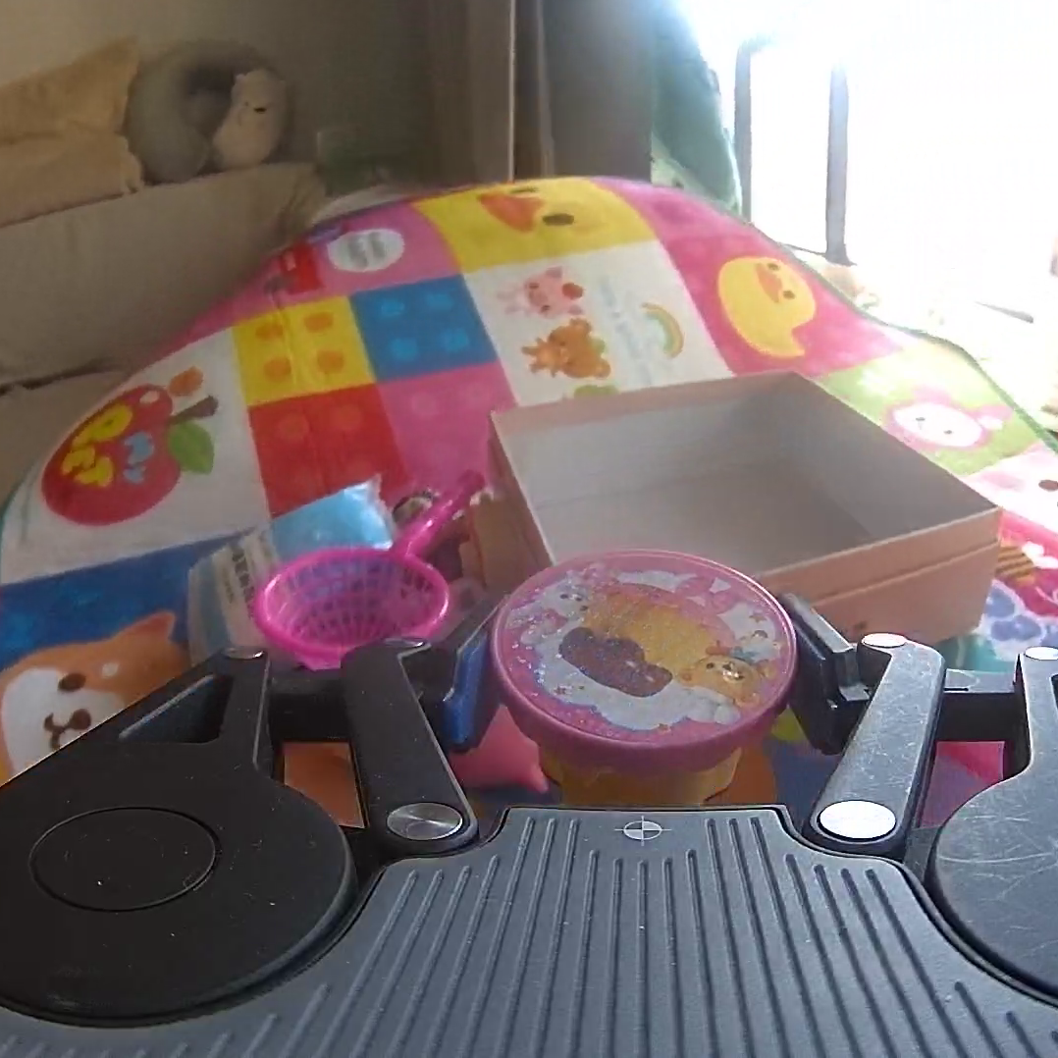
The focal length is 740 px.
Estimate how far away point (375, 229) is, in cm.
64.0
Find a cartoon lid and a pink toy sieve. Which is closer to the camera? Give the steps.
Cartoon lid: pixel (643, 657), depth ≈ 11.2 cm
Pink toy sieve: pixel (358, 603), depth ≈ 29.6 cm
Compare the depths: 11.2 < 29.6
Answer: cartoon lid
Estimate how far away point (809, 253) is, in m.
3.059
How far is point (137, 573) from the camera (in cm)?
36.3
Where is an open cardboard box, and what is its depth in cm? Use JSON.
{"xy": [883, 558], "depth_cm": 28.2}
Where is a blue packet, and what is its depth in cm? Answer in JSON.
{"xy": [334, 529], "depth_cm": 32.0}
